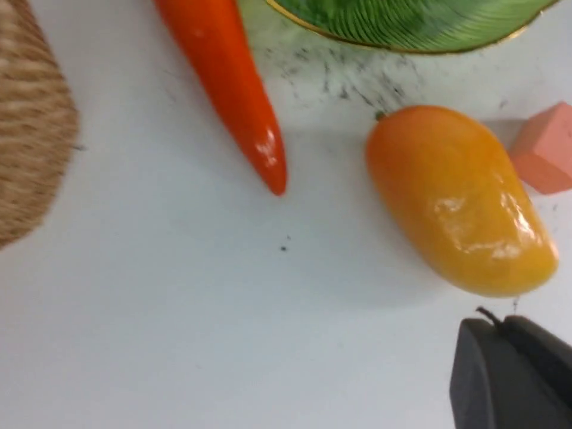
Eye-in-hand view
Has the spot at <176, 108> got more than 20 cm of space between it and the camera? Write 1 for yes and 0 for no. 1
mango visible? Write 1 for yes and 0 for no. 1
